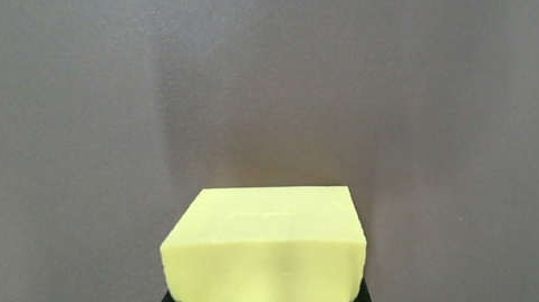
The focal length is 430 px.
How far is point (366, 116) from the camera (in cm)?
18.4
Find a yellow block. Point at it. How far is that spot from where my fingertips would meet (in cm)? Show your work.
Where the fingertips would meet: at (269, 291), depth ≈ 16.4 cm
Yellow block: at (265, 263), depth ≈ 12.6 cm
Forward = object depth − fingertip depth = 12.6 − 16.4 = -3.8 cm
Right of the fingertips ≈ 0.1 cm
Down from the fingertips ≈ -2.2 cm
Straight-line distance = √(forward² + right² + down²) = √((-3.8)² + 0.1² + (-2.2)²) = 4.4 cm
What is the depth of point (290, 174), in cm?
18.7
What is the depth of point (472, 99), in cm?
18.4
